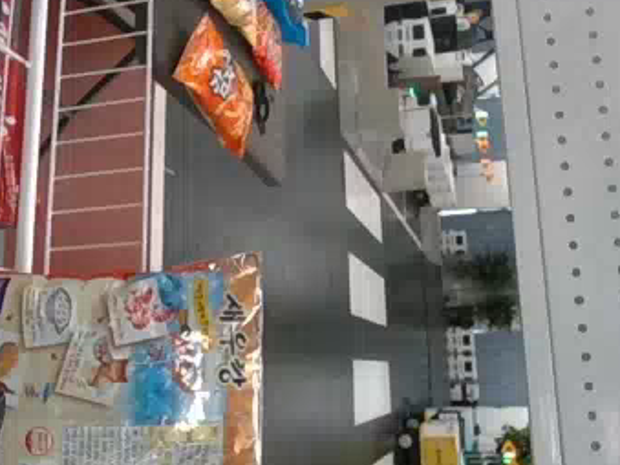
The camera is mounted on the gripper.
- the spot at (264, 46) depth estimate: 63.4 inches
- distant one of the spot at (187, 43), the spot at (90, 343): The spot at (187, 43)
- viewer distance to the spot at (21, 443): 15.4 inches
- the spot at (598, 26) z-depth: 17.2 inches
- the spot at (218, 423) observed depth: 16.3 inches
